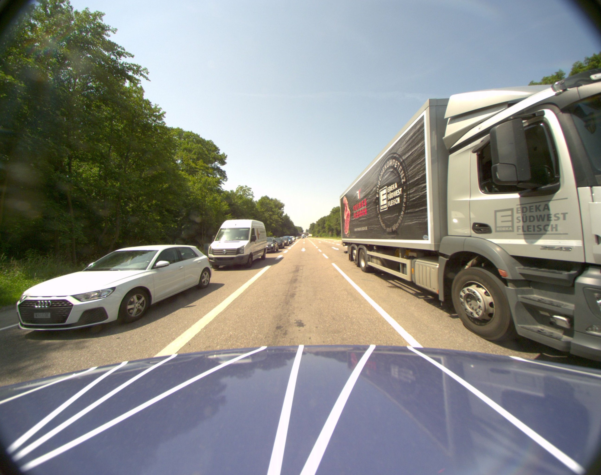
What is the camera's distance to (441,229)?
3806 mm

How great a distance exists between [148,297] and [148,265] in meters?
1.15

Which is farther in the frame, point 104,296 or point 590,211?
point 104,296

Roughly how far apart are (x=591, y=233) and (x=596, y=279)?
397 mm

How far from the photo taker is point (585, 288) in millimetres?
1951

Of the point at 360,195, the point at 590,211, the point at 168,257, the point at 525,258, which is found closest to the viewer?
the point at 590,211

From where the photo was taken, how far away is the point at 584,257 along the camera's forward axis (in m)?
1.90

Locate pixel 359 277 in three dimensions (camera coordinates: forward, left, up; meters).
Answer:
(8.06, -2.19, -1.45)

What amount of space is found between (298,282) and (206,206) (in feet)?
97.5

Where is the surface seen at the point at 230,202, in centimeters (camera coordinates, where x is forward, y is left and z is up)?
(4471, 1517, 796)

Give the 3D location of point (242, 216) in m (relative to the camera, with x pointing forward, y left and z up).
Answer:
(47.35, 13.18, 5.32)

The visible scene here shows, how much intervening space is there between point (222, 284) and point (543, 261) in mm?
7903

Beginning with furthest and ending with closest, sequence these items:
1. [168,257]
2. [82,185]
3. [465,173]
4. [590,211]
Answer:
[82,185] → [168,257] → [465,173] → [590,211]

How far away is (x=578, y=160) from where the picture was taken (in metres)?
3.44

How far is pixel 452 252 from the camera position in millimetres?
3341

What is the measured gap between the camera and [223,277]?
912cm

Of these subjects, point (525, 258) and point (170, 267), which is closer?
point (525, 258)

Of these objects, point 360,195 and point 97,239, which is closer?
point 360,195

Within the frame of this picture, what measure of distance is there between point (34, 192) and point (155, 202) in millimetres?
6993

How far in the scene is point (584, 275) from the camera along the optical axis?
1.90m

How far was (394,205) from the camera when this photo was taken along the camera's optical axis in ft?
16.7

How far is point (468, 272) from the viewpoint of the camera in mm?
3613

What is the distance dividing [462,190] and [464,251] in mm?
933
